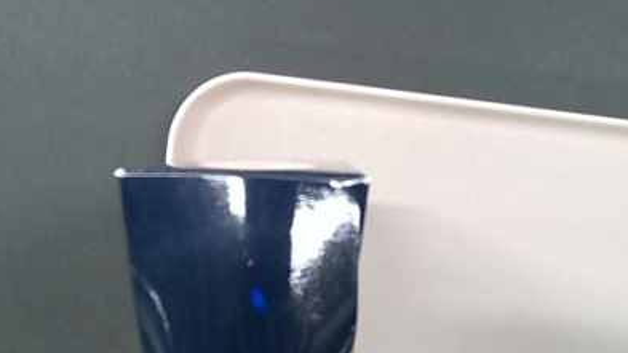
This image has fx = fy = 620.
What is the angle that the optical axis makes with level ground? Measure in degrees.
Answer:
87
